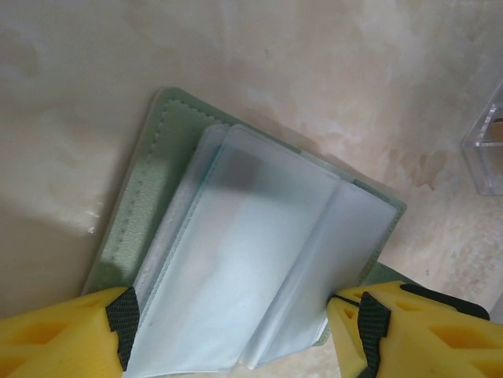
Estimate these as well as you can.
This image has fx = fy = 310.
Moving straight along its axis, the tool tip reaches the level of the dull-green card holder at [178, 117] after 2 centimeters.
According to the wrist camera, the dull-green card holder at [178, 117] sits relative to the claw's center line at 5 centimeters up.
